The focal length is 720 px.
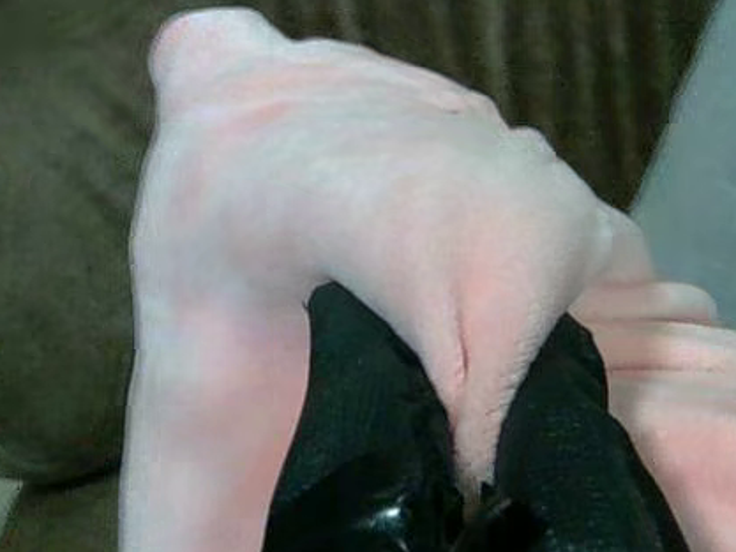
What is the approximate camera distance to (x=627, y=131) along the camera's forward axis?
46.5 centimetres

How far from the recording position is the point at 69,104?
0.47 meters

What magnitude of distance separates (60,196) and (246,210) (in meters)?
0.41

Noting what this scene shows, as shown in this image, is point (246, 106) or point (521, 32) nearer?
point (246, 106)

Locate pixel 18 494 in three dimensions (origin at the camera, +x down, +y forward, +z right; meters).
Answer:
(0.178, 0.591, -0.284)

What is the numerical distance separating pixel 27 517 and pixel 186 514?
0.52m

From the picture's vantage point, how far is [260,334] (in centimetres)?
12.0

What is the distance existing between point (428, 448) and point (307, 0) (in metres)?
0.47

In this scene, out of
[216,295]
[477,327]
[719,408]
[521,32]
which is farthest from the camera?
[521,32]

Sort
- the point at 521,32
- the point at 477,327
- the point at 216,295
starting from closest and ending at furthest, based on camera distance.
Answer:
the point at 477,327 < the point at 216,295 < the point at 521,32

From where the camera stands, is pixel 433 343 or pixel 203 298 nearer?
pixel 433 343

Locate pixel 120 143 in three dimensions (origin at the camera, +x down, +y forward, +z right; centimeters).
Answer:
(-9.0, 49.1, -16.9)

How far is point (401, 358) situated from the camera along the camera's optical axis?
7.0 cm

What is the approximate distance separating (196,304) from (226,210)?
0.02 metres

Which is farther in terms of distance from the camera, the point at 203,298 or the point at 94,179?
the point at 94,179

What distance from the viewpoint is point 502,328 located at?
0.225 feet

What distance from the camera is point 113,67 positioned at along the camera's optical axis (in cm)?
48.1

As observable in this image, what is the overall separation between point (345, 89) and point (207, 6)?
38.6 centimetres

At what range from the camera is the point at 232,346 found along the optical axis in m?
0.12

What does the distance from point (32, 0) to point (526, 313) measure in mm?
507

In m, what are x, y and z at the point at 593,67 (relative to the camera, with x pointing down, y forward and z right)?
(-0.135, 0.454, 0.147)

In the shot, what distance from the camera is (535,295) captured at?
70 millimetres

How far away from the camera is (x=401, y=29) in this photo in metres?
0.48
